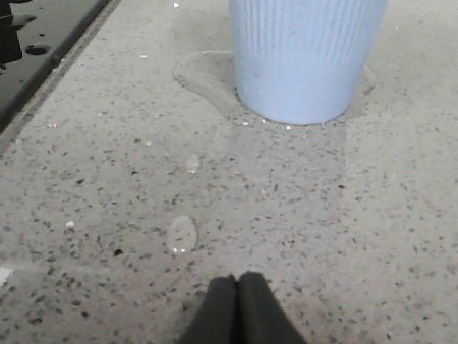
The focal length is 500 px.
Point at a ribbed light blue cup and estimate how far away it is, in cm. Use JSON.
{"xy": [309, 1], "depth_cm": 18.7}
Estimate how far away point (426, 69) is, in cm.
30.6
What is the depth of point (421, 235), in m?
0.192
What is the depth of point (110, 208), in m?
0.191
